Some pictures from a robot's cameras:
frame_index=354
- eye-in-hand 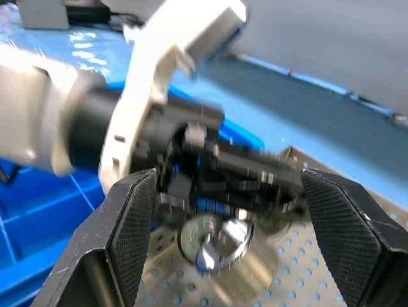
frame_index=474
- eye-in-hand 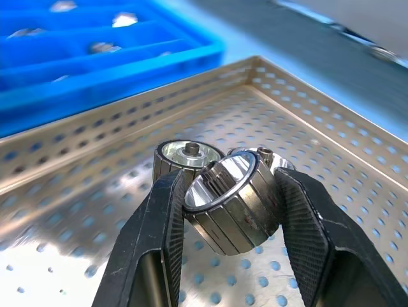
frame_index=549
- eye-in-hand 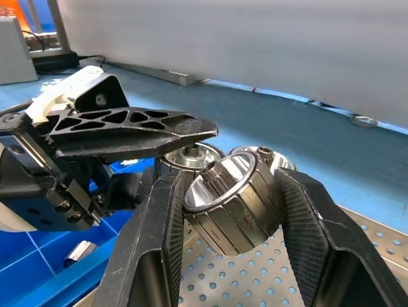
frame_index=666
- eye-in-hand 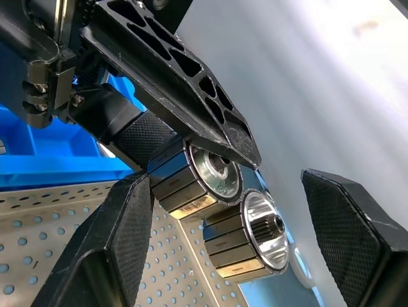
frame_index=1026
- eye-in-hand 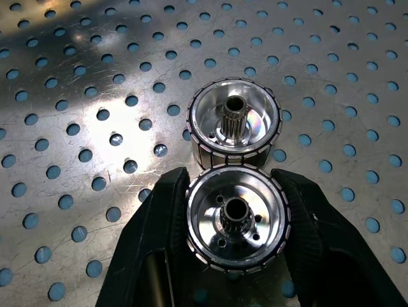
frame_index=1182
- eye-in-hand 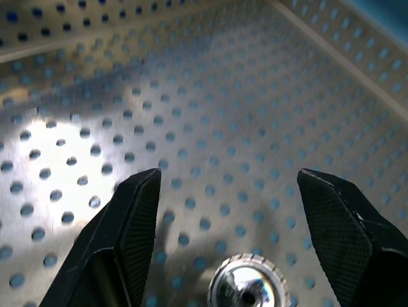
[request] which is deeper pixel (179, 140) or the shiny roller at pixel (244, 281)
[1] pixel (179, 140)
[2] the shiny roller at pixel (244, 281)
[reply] [1]
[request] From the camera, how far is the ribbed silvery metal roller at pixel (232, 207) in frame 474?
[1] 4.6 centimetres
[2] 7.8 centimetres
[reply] [2]
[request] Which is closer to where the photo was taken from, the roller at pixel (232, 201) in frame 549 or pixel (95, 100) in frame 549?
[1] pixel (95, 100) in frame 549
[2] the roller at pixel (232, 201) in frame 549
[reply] [2]
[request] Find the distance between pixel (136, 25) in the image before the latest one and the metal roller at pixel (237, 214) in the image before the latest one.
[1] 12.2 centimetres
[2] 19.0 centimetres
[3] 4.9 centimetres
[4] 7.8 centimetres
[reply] [1]
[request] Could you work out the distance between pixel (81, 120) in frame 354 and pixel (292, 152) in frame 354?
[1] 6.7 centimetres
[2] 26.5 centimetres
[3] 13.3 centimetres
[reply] [2]
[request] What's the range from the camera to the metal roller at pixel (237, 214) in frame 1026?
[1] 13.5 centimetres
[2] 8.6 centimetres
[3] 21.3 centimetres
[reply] [2]
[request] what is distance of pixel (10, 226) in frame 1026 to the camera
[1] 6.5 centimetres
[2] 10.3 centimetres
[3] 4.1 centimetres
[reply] [2]
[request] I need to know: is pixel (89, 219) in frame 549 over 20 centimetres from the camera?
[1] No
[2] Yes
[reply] [1]
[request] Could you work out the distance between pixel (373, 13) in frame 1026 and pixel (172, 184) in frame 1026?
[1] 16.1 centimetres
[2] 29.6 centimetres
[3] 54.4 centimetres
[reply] [1]
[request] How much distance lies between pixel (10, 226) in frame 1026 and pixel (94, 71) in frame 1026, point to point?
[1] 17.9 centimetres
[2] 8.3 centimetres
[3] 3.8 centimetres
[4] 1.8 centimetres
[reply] [2]
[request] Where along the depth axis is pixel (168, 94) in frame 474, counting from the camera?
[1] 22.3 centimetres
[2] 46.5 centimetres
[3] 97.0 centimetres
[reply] [1]
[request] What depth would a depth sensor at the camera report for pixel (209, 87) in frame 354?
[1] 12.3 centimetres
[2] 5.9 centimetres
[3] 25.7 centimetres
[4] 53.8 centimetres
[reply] [4]
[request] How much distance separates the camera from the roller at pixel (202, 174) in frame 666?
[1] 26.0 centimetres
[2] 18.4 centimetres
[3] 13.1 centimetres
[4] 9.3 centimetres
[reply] [4]
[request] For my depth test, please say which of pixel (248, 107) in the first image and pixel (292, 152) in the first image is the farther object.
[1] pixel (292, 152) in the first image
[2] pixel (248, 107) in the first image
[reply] [2]
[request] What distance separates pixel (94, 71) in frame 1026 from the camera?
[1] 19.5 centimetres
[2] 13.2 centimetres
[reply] [2]
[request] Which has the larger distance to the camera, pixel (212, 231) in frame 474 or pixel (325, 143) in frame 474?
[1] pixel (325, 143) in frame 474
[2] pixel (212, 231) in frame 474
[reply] [1]
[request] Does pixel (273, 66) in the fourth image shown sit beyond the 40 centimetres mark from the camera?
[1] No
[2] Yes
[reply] [2]
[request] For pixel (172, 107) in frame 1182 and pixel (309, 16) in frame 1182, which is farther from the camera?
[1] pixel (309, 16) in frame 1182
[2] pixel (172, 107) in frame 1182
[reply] [1]
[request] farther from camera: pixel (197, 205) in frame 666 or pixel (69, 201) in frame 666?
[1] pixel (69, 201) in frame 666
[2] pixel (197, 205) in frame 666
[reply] [1]
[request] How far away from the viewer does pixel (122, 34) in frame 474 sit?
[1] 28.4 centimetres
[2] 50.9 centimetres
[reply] [1]
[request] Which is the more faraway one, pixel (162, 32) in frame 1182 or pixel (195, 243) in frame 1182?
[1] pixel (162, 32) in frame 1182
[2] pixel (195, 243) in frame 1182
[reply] [1]
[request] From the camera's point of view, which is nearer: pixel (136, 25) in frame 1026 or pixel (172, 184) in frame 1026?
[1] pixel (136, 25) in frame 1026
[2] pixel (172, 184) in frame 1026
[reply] [2]
